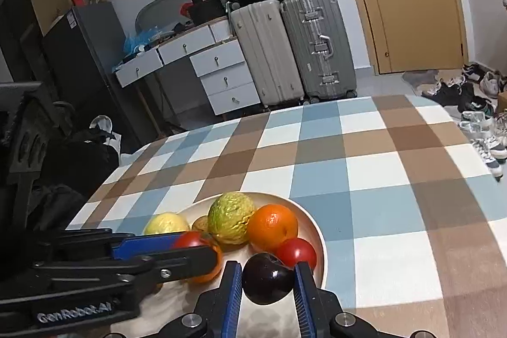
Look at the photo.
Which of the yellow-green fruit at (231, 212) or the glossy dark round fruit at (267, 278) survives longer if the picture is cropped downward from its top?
the glossy dark round fruit

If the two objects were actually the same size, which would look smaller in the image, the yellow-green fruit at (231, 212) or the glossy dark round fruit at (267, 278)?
the yellow-green fruit

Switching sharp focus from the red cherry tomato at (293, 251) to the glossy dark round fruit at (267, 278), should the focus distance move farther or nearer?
nearer

